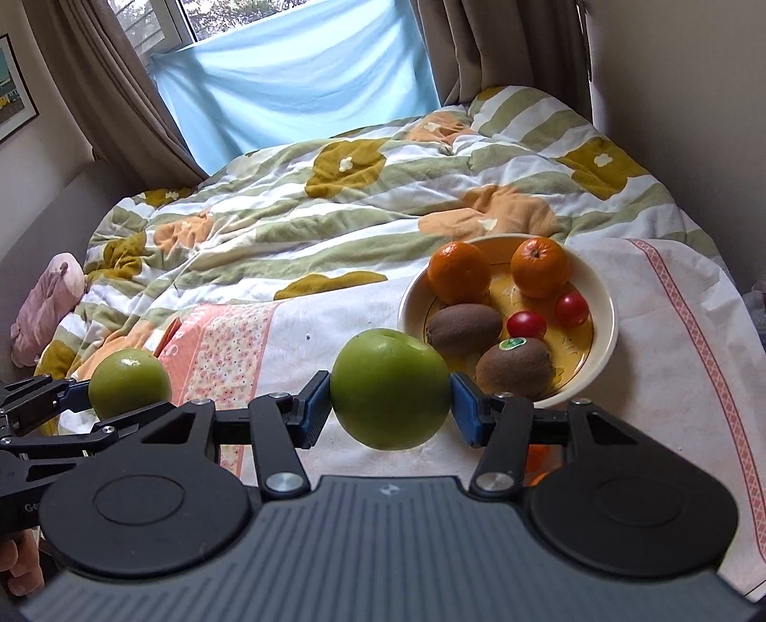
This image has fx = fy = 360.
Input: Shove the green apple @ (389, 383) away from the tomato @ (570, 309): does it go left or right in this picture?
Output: left
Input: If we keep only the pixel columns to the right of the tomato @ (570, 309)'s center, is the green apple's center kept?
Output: no
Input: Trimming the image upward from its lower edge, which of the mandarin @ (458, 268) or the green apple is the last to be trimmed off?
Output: the mandarin
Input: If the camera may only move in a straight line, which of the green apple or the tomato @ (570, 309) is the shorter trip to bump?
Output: the green apple
